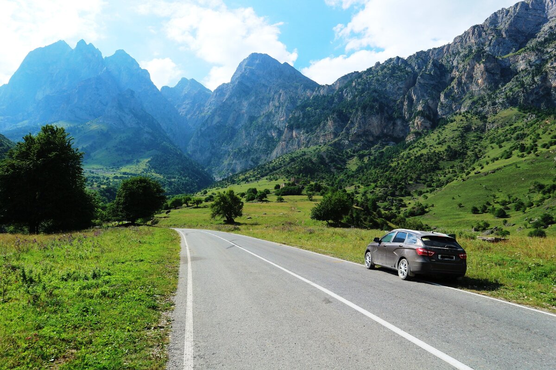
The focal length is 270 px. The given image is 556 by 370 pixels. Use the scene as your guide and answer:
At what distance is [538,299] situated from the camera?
8281mm

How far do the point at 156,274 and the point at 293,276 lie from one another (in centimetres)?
589

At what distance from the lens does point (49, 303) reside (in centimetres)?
672

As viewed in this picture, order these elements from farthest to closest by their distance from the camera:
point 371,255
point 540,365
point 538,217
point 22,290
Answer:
point 538,217
point 371,255
point 22,290
point 540,365

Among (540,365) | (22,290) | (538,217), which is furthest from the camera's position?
(538,217)

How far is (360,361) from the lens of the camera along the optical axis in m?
4.47

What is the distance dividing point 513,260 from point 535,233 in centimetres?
5621

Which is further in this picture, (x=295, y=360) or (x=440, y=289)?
(x=440, y=289)

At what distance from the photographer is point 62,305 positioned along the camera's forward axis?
679cm

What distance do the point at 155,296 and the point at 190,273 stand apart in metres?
3.96

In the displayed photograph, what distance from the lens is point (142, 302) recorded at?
25.0 ft

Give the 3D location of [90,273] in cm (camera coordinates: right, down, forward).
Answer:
(-706, 332, 1013)

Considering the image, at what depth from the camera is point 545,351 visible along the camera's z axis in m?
4.85

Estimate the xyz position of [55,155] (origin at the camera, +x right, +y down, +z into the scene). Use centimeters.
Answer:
(-2497, -330, 3023)

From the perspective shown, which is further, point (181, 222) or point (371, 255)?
point (181, 222)

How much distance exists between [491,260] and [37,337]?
18213 millimetres

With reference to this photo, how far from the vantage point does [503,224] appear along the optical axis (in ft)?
248

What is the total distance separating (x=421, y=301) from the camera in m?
7.89

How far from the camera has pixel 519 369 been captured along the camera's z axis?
13.7 feet

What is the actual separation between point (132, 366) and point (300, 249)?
716 inches

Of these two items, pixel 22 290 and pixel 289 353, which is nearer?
pixel 289 353

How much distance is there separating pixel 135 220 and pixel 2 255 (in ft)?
175

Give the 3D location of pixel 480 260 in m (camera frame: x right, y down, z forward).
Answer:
(10.89, 4.05, 14.51)
